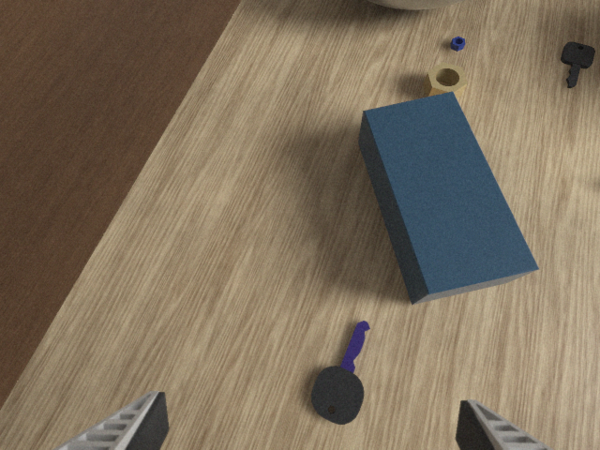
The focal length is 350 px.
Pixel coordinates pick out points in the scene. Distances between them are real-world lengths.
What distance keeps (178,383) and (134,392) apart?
0.026 m

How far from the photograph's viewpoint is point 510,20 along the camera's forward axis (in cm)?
28.9

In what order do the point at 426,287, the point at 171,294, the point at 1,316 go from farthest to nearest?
1. the point at 1,316
2. the point at 171,294
3. the point at 426,287

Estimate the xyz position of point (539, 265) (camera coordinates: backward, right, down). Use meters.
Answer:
(-0.215, 0.148, 0.025)

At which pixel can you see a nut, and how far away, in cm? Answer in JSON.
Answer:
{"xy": [446, 77], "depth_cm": 26.5}

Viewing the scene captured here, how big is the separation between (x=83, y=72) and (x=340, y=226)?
134.3 cm

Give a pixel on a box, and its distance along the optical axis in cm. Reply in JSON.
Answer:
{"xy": [441, 200], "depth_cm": 19.6}

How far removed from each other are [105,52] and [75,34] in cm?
16.7

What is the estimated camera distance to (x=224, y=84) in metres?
0.283

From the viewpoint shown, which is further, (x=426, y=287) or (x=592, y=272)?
(x=592, y=272)

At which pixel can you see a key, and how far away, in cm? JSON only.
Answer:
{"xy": [341, 384], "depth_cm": 19.4}

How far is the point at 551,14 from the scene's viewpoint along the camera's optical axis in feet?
0.947

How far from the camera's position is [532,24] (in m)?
0.286

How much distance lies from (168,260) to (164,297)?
0.081ft

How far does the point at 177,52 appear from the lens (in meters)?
1.206

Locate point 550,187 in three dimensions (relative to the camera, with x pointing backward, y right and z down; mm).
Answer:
(-233, 168, -25)

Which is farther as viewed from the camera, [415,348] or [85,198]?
[85,198]

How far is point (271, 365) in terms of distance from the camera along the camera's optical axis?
20.4 cm

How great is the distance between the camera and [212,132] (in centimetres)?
26.6

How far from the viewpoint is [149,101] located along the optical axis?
1135 mm
